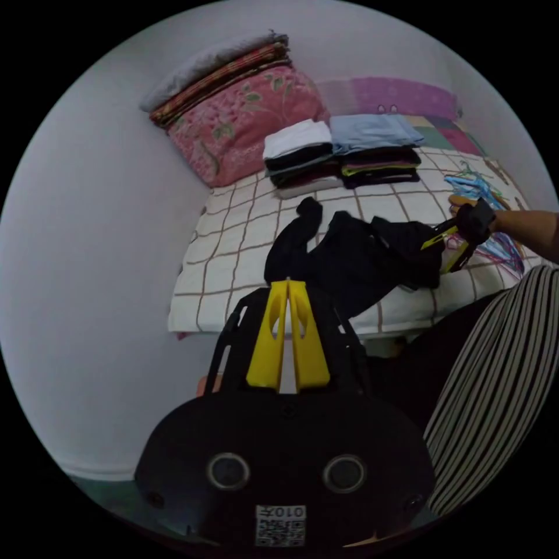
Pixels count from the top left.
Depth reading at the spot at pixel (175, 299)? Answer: 95.6cm
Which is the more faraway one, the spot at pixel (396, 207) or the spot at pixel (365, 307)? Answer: The spot at pixel (396, 207)
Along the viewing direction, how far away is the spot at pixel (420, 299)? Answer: 47.9cm
